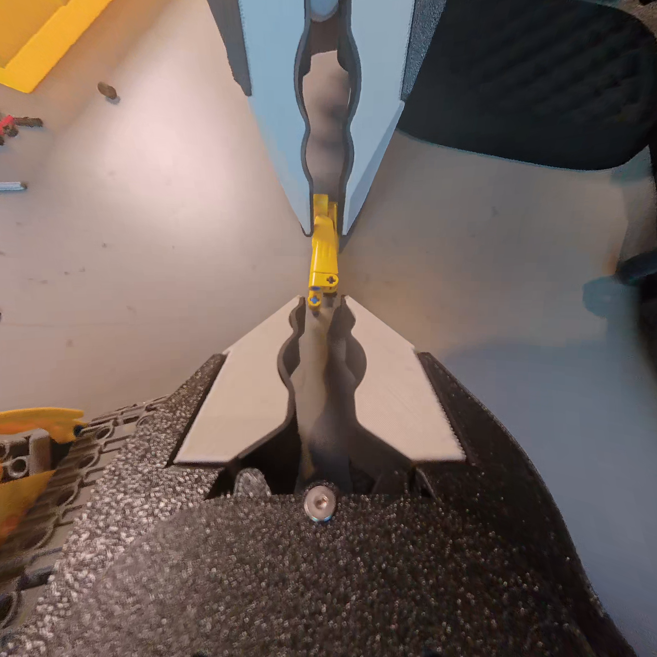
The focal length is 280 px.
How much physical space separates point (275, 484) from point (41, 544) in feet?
0.280

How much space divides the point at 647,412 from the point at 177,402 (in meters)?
0.227

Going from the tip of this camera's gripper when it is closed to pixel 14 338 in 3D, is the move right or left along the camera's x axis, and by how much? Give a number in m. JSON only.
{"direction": "left", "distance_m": 0.182}

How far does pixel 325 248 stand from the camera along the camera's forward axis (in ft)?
0.490

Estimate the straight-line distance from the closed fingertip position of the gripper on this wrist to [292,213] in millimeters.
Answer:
69

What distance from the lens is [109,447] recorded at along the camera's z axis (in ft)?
0.334

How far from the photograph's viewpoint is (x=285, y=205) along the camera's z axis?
180 mm

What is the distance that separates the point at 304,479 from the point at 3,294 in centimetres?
20.9

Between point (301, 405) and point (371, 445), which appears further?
point (301, 405)

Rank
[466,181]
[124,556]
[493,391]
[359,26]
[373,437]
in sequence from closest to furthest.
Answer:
1. [124,556]
2. [373,437]
3. [359,26]
4. [493,391]
5. [466,181]

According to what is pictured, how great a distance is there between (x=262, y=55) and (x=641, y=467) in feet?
0.861

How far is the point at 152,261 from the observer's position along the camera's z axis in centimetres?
17.1

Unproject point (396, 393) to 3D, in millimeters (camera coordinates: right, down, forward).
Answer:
(20, 19, 80)

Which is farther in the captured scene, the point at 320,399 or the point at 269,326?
the point at 320,399

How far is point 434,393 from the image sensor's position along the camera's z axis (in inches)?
3.17

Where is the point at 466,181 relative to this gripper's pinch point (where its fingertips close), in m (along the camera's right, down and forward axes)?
(0.092, -0.083, 0.030)

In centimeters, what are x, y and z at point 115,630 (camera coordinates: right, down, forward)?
(-3.0, 4.2, 3.8)

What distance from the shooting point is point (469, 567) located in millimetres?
44

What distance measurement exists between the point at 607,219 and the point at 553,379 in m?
0.113

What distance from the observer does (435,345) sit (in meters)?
0.159

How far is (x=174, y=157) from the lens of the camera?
0.188 m

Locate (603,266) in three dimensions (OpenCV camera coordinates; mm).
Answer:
(168, -38, 168)

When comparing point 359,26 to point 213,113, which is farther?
point 213,113

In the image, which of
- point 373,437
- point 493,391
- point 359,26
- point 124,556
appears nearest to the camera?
point 124,556

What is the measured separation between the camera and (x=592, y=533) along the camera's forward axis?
0.446ft

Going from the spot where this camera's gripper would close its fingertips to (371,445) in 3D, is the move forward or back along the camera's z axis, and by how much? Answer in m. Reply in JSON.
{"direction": "back", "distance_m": 0.083}

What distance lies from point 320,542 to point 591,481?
17.1 cm
